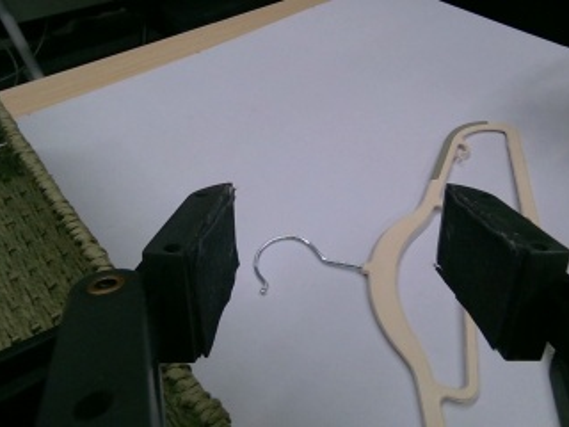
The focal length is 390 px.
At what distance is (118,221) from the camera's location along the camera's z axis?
0.31m

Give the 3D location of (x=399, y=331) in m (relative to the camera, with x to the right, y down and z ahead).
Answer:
(0.073, 0.075, 0.240)

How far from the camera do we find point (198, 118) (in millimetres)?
394

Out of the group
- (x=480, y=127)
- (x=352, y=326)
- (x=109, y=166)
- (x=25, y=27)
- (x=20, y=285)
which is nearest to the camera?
(x=352, y=326)

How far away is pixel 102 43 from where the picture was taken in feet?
5.32

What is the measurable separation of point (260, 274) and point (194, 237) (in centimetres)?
19.5

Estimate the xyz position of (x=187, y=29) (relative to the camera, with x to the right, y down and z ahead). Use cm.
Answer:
(-23.9, -45.9, 97.9)

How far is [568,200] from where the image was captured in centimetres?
32.2

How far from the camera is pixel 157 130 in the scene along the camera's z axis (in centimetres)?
38.1

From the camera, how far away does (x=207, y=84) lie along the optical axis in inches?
17.16

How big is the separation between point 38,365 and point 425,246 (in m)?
0.27

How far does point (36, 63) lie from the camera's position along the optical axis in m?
1.45

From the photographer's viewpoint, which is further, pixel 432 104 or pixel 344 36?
pixel 344 36

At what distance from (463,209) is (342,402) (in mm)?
166

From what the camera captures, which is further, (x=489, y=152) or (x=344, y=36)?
(x=344, y=36)

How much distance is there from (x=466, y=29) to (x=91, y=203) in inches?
21.65

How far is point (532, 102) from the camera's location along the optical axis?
1.389 ft
